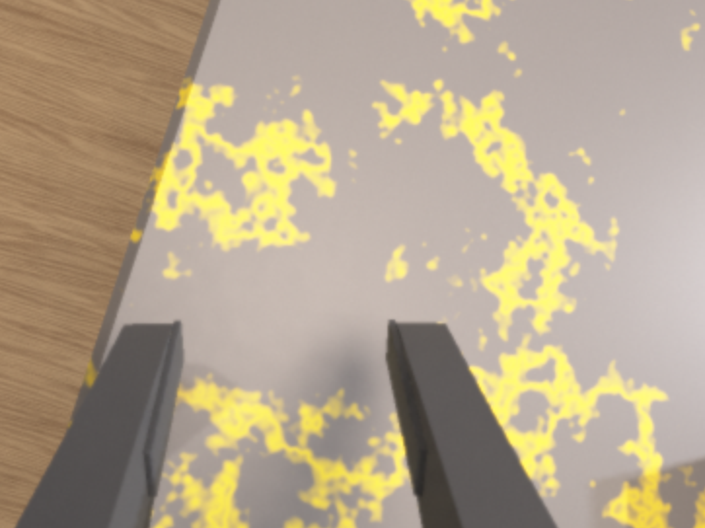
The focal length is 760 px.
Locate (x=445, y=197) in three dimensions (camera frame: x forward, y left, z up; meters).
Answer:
(0.140, -0.017, 0.012)

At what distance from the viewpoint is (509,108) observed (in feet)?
0.481

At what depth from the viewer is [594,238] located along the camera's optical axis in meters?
0.147

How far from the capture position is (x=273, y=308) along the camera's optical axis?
12.8 centimetres

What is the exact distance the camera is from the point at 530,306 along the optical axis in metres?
0.141

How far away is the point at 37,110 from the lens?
38.86 inches

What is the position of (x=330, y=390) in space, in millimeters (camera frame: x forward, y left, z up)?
(129, 4, -21)

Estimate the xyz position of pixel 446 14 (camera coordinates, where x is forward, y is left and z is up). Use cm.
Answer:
(14.6, -1.8, 4.7)

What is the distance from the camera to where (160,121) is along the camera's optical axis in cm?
103.0

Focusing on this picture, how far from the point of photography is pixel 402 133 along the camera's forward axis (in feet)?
0.459

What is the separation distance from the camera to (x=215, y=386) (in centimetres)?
12.4

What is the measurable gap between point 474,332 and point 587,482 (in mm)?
33

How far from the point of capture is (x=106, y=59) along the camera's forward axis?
1.023m
